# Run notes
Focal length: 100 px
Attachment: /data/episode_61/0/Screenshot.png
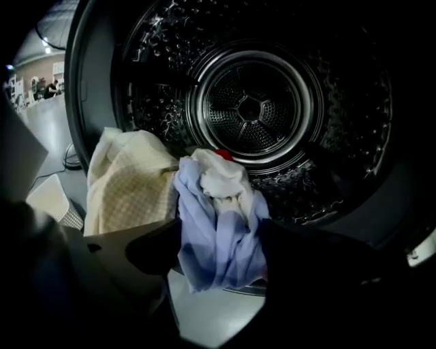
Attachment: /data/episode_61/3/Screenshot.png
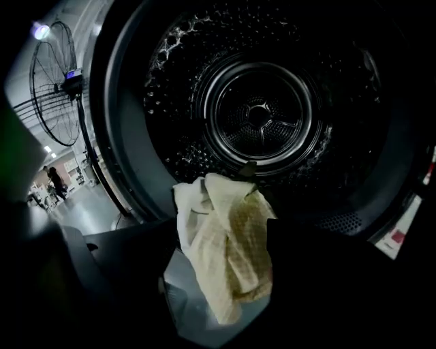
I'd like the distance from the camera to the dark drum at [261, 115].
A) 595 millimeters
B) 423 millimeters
B
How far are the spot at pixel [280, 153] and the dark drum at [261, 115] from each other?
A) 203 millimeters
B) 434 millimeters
A
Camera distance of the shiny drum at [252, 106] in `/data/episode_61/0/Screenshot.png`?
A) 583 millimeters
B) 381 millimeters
B
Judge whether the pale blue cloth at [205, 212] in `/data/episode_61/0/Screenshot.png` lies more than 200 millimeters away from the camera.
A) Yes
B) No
B
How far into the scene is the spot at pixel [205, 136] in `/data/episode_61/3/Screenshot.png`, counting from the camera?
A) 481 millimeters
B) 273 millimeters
A
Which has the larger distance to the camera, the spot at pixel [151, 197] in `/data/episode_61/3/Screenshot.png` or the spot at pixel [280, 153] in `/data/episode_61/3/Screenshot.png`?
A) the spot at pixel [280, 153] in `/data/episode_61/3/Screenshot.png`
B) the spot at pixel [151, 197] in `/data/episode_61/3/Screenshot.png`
A
